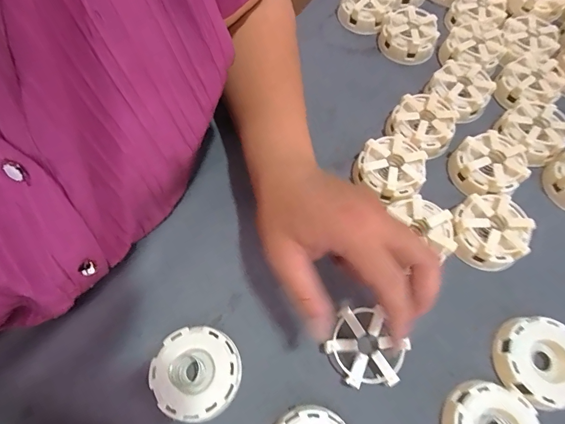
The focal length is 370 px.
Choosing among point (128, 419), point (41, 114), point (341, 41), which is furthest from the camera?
point (341, 41)

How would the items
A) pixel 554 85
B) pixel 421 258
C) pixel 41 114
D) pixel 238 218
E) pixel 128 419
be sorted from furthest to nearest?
pixel 554 85, pixel 238 218, pixel 128 419, pixel 421 258, pixel 41 114

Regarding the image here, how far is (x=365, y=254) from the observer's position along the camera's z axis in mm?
222

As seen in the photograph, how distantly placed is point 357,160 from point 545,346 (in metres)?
0.219

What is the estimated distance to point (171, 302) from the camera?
315mm

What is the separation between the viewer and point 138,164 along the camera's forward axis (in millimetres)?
264

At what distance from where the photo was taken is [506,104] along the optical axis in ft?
1.341

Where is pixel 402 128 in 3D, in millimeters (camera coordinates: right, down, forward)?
(123, -85, 375)

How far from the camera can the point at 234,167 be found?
374 millimetres

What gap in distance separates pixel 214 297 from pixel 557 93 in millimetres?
413

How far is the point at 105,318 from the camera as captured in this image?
0.304 meters

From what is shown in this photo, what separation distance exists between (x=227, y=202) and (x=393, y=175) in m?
0.160

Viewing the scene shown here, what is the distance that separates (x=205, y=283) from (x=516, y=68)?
1.332 feet

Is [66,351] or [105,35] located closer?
[105,35]

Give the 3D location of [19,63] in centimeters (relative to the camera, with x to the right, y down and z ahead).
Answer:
(-12.8, -7.2, 18.0)

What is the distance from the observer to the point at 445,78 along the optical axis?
0.401 meters

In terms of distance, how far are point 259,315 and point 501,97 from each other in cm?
35.6

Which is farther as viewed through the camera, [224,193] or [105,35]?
[224,193]

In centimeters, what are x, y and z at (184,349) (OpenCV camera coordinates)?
(-7.4, 10.5, 28.1)

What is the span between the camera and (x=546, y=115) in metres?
0.386

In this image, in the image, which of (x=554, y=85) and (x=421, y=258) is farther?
(x=554, y=85)

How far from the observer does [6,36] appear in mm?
173

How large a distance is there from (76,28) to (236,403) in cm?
27.3
